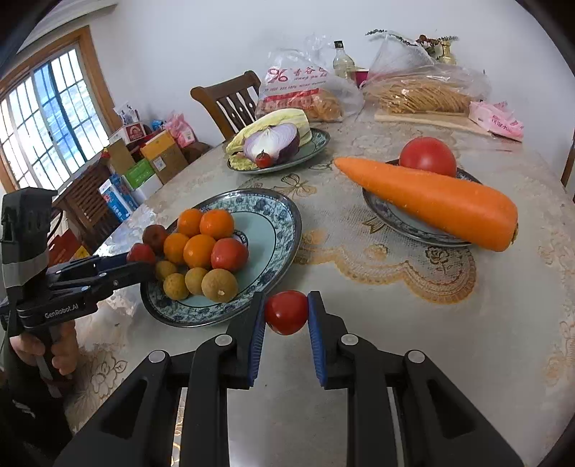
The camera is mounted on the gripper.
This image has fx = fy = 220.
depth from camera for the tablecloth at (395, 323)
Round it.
The tablecloth at (395, 323) lies at roughly 5 inches from the camera.
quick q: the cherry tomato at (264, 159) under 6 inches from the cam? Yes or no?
No
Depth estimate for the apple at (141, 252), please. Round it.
Along the camera's viewing axis, the apple at (141, 252) is 7 inches out.
